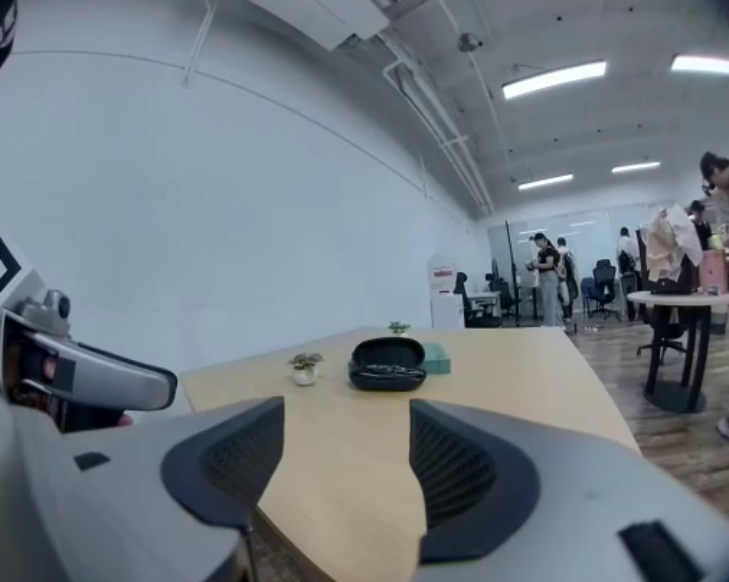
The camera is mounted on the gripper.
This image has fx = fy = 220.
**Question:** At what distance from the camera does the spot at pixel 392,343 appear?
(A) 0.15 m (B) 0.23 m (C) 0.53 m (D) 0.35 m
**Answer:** C

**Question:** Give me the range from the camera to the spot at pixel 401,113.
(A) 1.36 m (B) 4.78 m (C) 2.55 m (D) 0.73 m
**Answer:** C

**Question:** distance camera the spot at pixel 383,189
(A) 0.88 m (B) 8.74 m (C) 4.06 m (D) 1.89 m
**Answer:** D

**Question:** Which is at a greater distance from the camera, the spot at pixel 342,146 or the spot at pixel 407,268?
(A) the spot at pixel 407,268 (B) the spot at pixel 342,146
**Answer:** A

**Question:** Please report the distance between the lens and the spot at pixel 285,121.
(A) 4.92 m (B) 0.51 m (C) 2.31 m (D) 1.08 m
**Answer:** D

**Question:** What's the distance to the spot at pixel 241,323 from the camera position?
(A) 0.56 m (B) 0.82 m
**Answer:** B

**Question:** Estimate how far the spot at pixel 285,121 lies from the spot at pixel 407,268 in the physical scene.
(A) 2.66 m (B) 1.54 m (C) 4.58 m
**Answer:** B

